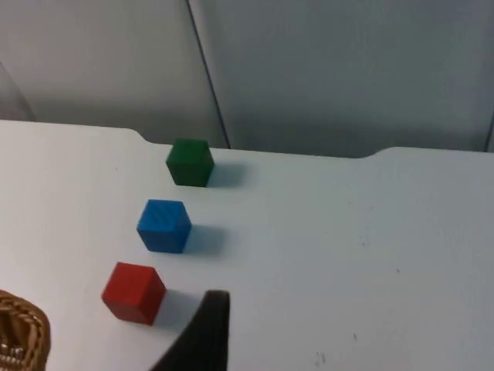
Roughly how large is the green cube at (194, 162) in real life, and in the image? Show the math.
Physical size ~ 7.1 cm
Endpoints: (167, 160), (213, 164)
Size in the image = sqrt((213 - 167)**2 + (164 - 160)**2) = 46 px
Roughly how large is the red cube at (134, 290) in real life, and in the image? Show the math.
Physical size ~ 7.0 cm
Endpoints: (123, 319), (145, 266)
Size in the image = sqrt((145 - 123)**2 + (319 - 266)**2) = 57 px
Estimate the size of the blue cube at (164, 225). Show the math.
Physical size ~ 7.4 cm
Endpoints: (138, 223), (191, 228)
Size in the image = sqrt((191 - 138)**2 + (228 - 223)**2) = 53 px
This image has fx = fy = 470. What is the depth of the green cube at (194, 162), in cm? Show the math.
Depth = focal length * physical size / size in the image = 470 * 7.1 / 46 = 72.5 cm
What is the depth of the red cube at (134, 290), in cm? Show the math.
Depth = focal length * physical size / size in the image = 470 * 7.0 / 57 = 57.7 cm
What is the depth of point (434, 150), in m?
0.672
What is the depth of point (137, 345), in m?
0.553
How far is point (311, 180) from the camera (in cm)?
67.4
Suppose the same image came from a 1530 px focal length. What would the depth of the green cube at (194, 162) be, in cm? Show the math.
Depth = focal length * physical size / size in the image = 1530 * 7.1 / 46 = 236.2 cm
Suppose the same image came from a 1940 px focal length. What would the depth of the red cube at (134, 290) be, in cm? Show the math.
Depth = focal length * physical size / size in the image = 1940 * 7.0 / 57 = 238.2 cm
